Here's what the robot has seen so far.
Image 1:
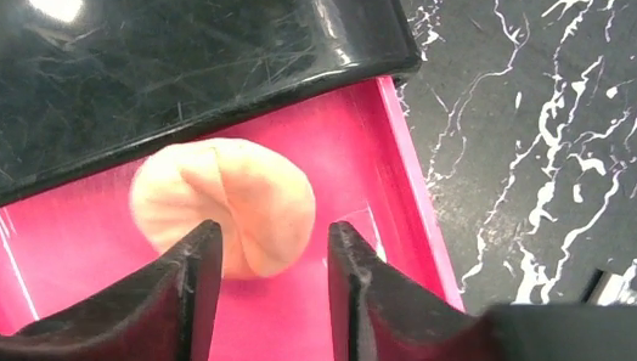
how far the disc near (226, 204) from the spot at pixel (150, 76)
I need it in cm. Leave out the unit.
4.9
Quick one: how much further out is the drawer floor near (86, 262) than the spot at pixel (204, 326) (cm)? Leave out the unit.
7.8
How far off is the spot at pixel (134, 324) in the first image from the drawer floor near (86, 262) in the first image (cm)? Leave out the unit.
13.9
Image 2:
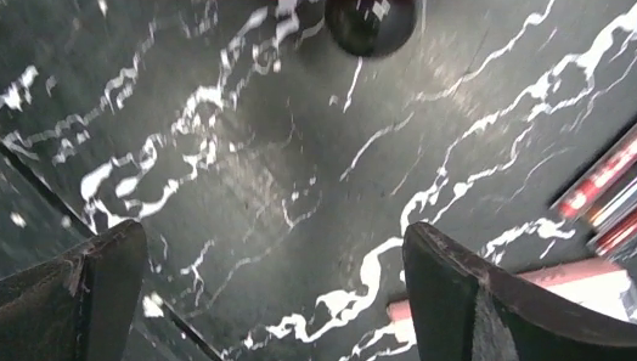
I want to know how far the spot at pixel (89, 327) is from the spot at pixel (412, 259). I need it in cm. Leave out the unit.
7.7
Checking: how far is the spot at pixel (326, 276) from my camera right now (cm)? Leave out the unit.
31.3
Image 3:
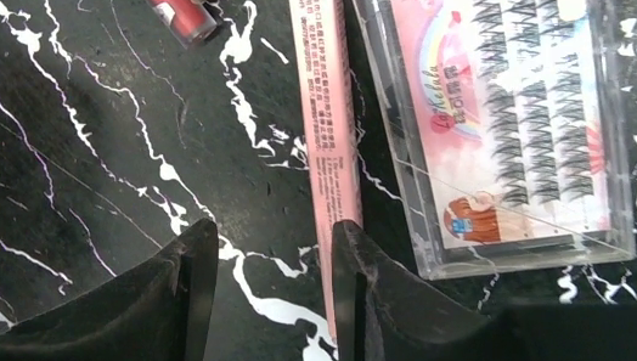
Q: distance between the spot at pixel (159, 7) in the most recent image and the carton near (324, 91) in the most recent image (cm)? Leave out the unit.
5.8
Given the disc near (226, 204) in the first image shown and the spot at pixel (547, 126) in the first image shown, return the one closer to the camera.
disc near (226, 204) in the first image shown
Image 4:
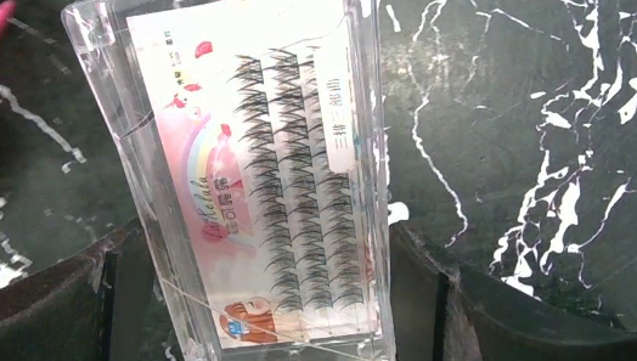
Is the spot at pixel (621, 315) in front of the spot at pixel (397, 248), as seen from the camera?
no
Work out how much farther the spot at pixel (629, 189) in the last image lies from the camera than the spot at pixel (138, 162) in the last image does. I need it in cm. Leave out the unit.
12.5
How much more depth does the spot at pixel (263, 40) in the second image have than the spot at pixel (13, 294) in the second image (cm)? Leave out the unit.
19.2
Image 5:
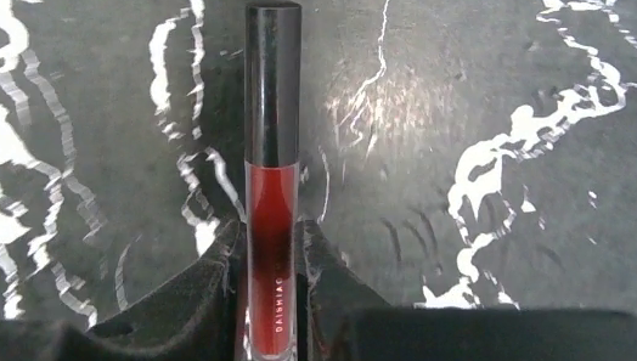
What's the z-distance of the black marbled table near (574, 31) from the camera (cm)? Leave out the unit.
15.6
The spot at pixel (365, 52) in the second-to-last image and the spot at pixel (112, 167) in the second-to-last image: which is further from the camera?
spot at pixel (112, 167) in the second-to-last image
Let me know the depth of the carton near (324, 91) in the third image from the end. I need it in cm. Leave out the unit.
14.9
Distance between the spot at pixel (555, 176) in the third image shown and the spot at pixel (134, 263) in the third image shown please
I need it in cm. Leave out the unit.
16.3
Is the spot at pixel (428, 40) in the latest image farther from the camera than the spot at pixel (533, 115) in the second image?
no
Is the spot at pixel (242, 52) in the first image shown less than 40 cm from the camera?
yes
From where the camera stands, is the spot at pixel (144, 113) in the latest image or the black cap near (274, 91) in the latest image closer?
black cap near (274, 91) in the latest image
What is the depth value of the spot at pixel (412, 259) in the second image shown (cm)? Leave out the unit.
13.6
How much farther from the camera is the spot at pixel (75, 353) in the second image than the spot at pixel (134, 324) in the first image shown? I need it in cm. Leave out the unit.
2.6
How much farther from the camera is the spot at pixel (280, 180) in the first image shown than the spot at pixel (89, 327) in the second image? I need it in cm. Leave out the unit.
6.7
